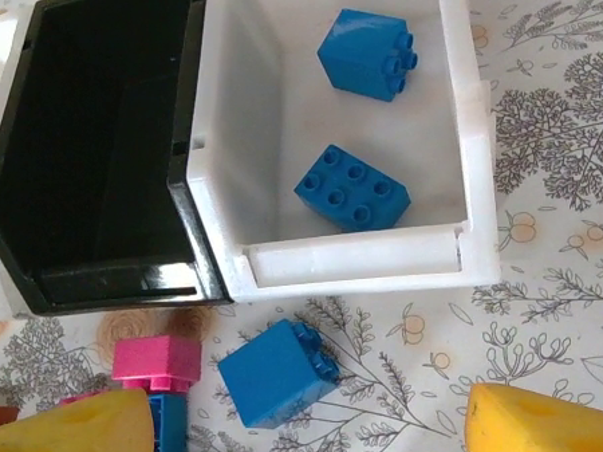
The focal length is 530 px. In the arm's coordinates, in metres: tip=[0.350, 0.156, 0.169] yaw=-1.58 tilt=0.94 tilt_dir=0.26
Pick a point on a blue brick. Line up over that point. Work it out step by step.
Blue brick: at (279, 374)
Going straight down, the gripper lands at: (433, 444)
Offset right in the picture ≈ -0.057 m
Offset up in the picture ≈ 0.028 m
Picture right, in the arm's axes = (cos(yaw), sin(yaw)) = (cos(-1.58), sin(-1.58)) = (-0.009, -1.000)
Picture up, in the arm's axes = (-sin(yaw), cos(yaw)) = (1.000, -0.009)
Move = offset right × picture right + offset up × picture up = -0.057 × (-0.009, -1.000) + 0.028 × (1.000, -0.009) = (0.029, 0.057) m
Target = tip + move = (0.350, 0.156) + (0.029, 0.057) = (0.379, 0.213) m
Length of the move = √(0.029² + 0.057²) = 0.064 m
Lined up before the move (within 0.02 m)? 0.064 ≥ 0.02, so no
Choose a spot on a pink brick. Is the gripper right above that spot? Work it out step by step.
Pink brick: at (162, 362)
Going straight down, the gripper lands at: (433, 444)
Offset right in the picture ≈ -0.116 m
Offset up in the picture ≈ 0.038 m
Picture right, in the arm's axes = (cos(yaw), sin(yaw)) = (cos(-1.58), sin(-1.58)) = (-0.009, -1.000)
Picture up, in the arm's axes = (-sin(yaw), cos(yaw)) = (1.000, -0.009)
Move = offset right × picture right + offset up × picture up = -0.116 × (-0.009, -1.000) + 0.038 × (1.000, -0.009) = (0.039, 0.116) m
Target = tip + move = (0.350, 0.156) + (0.039, 0.116) = (0.389, 0.272) m
Length of the move = √(0.039² + 0.116²) = 0.122 m
Lined up (within 0.02 m)? 0.122 ≥ 0.02, so no
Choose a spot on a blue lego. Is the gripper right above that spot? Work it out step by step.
Blue lego: at (366, 54)
Going straight down, the gripper lands at: (433, 444)
Offset right in the picture ≈ -0.006 m
Offset up in the picture ≈ 0.183 m
Picture right, in the arm's axes = (cos(yaw), sin(yaw)) = (cos(-1.58), sin(-1.58)) = (-0.009, -1.000)
Picture up, in the arm's axes = (-sin(yaw), cos(yaw)) = (1.000, -0.009)
Move = offset right × picture right + offset up × picture up = -0.006 × (-0.009, -1.000) + 0.183 × (1.000, -0.009) = (0.183, 0.004) m
Target = tip + move = (0.350, 0.156) + (0.183, 0.004) = (0.533, 0.160) m
Length of the move = √(0.183² + 0.004²) = 0.183 m
Lined up (within 0.02 m)? 0.183 ≥ 0.02, so no
